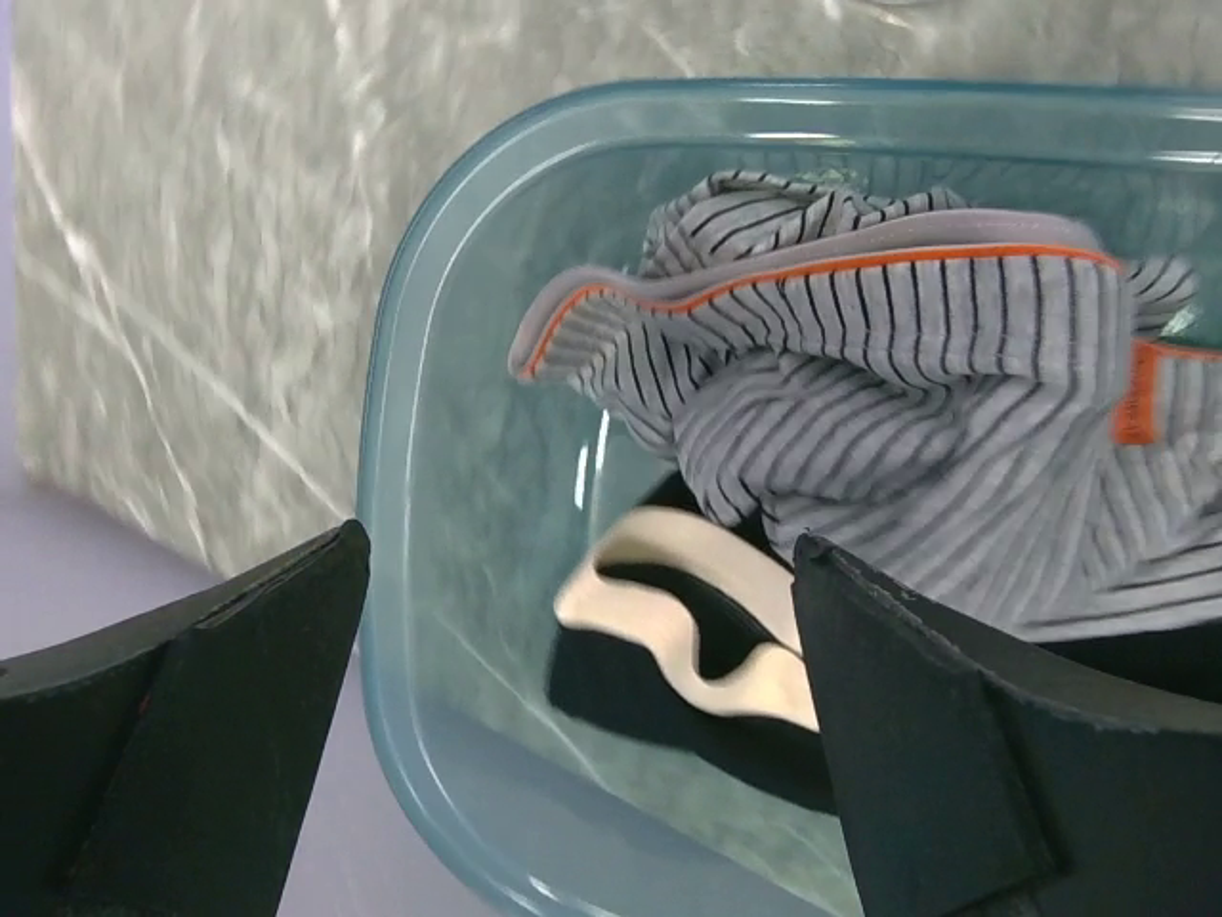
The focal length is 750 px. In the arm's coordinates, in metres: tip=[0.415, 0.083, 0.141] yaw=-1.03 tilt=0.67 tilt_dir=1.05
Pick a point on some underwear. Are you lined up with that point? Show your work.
Underwear: at (898, 381)
Going straight down, the gripper lands at: (685, 450)
Offset right in the picture ~ 0.055 m
Offset up in the picture ~ 0.025 m
Picture right, in the arm's axes = (cos(yaw), sin(yaw)) = (cos(-1.03), sin(-1.03)) = (0.515, -0.857)
Picture up, in the arm's axes = (-sin(yaw), cos(yaw)) = (0.857, 0.515)
Move = offset right * picture right + offset up * picture up = 0.055 * (0.515, -0.857) + 0.025 * (0.857, 0.515) = (0.050, -0.034) m
New position = tip + move = (0.415, 0.083) + (0.050, -0.034) = (0.465, 0.049) m
Length of the move = sqrt(0.050**2 + (-0.034)**2) = 0.060 m
Lined up (within 0.02 m)? 0.060 >= 0.02, so no
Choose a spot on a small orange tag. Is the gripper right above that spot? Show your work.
Small orange tag: at (1135, 428)
Going straight down, the gripper lands at: (685, 450)
Offset right in the picture ~ 0.114 m
Offset up in the picture ~ 0.013 m
Picture right, in the arm's axes = (cos(yaw), sin(yaw)) = (cos(-1.03), sin(-1.03)) = (0.515, -0.857)
Picture up, in the arm's axes = (-sin(yaw), cos(yaw)) = (0.857, 0.515)
Move = offset right * picture right + offset up * picture up = 0.114 * (0.515, -0.857) + 0.013 * (0.857, 0.515) = (0.070, -0.091) m
New position = tip + move = (0.415, 0.083) + (0.070, -0.091) = (0.485, -0.008) m
Length of the move = sqrt(0.070**2 + (-0.091)**2) = 0.115 m
Lined up (within 0.02 m)? 0.115 >= 0.02, so no
